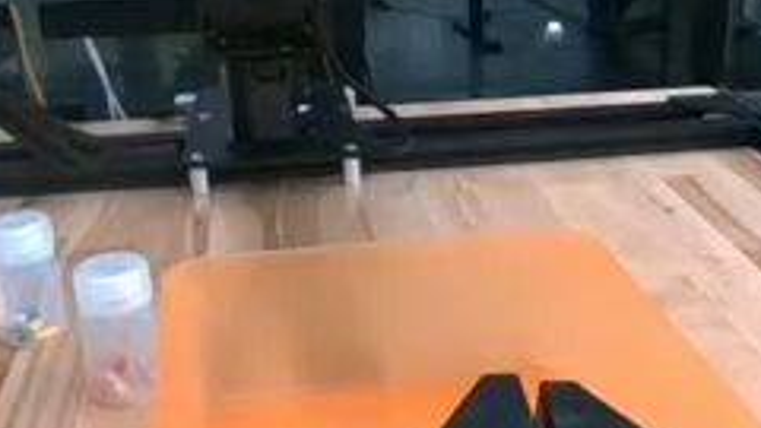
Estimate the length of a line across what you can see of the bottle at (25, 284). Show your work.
Physical span ~ 6.3 cm
Edge pixels: (14, 215), (34, 337)
Span in the image = sqrt((34 - 14)**2 + (337 - 215)**2) = 124 px
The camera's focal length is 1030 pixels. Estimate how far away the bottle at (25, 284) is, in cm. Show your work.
Depth = focal length * physical span / span in the image = 1030 * 6.3 / 124 = 52.3 cm
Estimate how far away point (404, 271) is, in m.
0.457
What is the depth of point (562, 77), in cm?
329.9
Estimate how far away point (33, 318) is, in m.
0.516
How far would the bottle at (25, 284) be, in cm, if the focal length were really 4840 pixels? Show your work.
Depth = focal length * physical span / span in the image = 4840 * 6.3 / 124 = 245.9 cm
